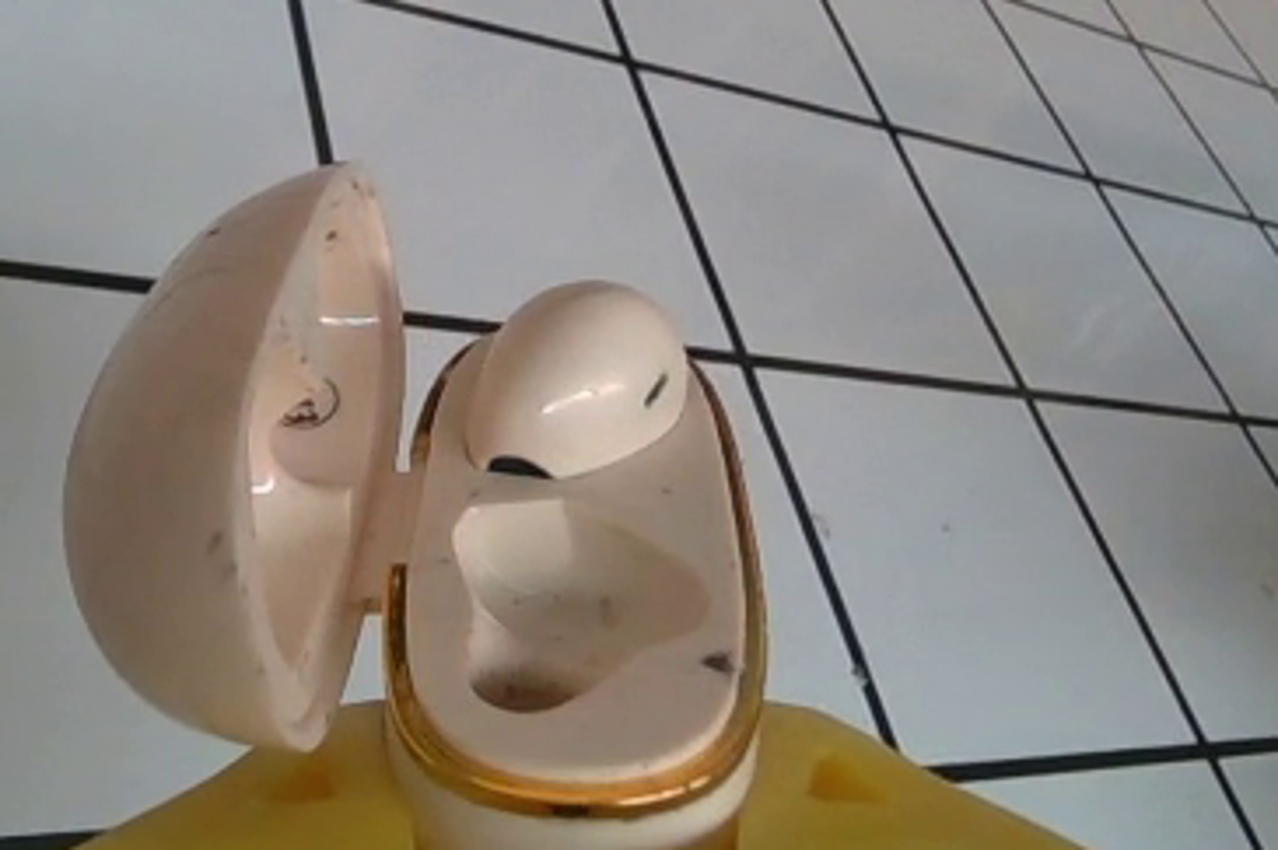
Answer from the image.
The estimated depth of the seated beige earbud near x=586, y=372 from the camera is 8.9 cm.
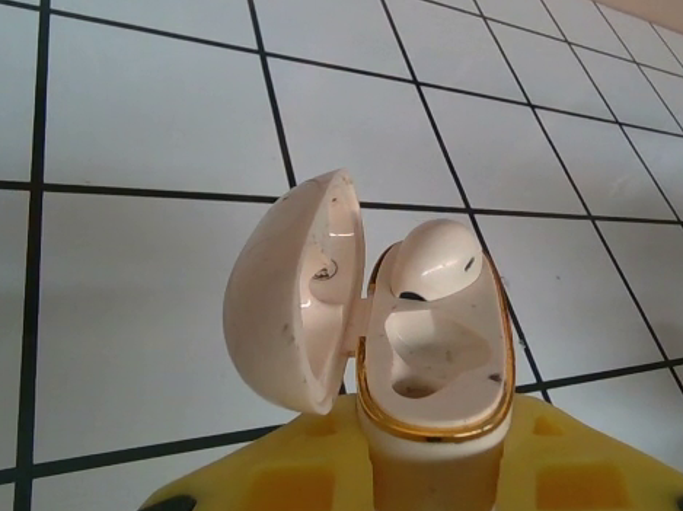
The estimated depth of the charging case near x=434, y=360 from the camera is 8.6 cm.
